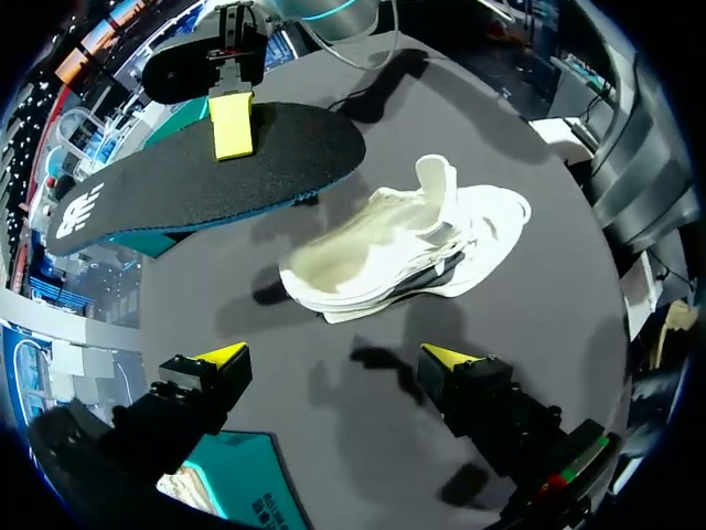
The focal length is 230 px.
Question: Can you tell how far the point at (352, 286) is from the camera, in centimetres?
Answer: 22.0 centimetres.

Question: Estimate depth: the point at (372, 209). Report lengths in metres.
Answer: 0.208 metres.

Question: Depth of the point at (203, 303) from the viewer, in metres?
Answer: 0.355 metres.

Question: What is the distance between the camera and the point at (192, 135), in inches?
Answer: 4.2 inches.

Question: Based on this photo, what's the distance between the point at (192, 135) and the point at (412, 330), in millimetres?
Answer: 285 millimetres.

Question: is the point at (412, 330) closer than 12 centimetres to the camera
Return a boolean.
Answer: False

